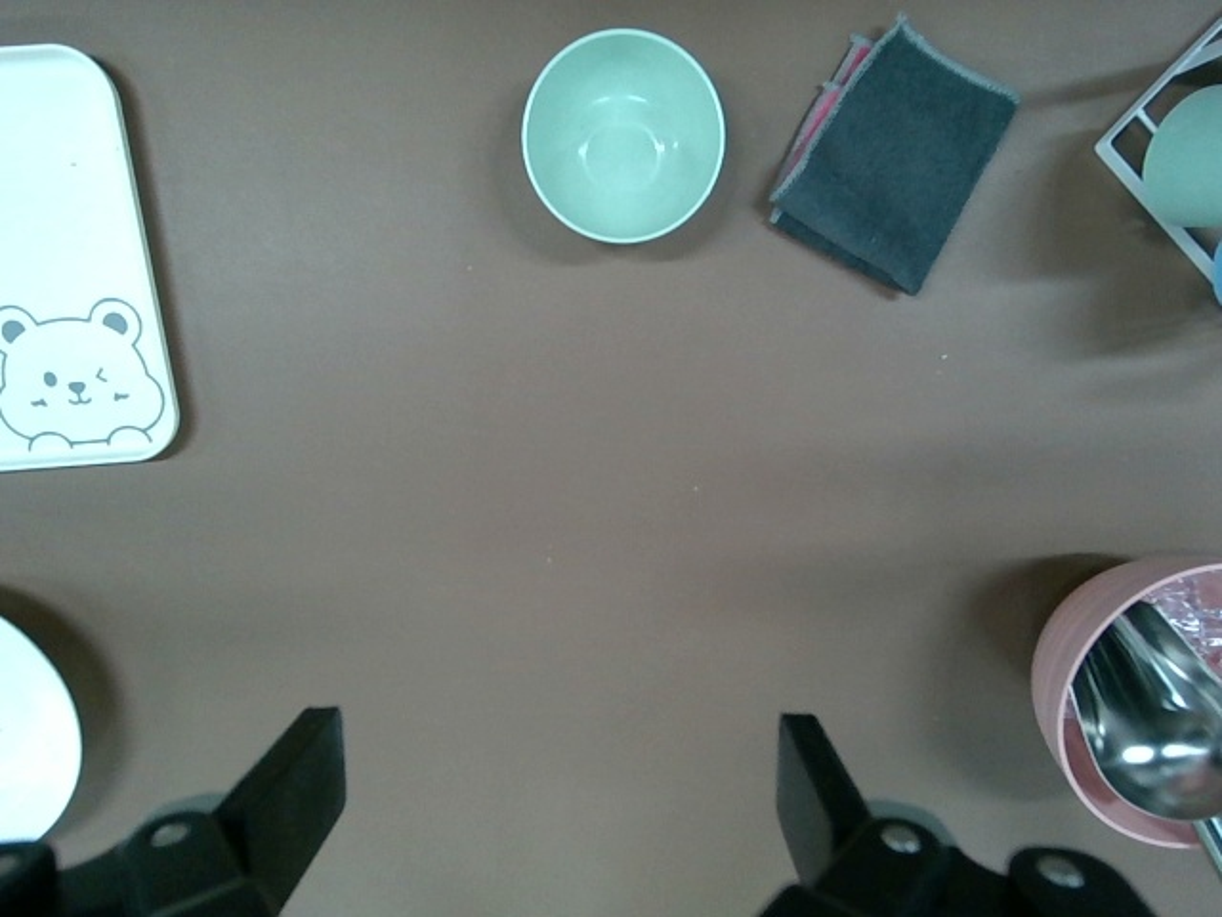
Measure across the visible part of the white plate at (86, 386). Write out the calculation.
Physical size ≈ 26.6 cm
Edges: (88, 58), (88, 463)
Size in the image = 463 - 58 = 405 px
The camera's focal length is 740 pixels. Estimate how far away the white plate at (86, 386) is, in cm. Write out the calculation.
Depth = focal length * physical size / size in the image = 740 * 26.6 / 405 = 48.6 cm
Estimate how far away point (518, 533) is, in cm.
53.7
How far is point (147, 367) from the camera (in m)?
0.51
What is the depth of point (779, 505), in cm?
53.5
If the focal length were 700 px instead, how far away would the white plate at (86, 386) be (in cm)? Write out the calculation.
Depth = focal length * physical size / size in the image = 700 * 26.6 / 405 = 46.0 cm
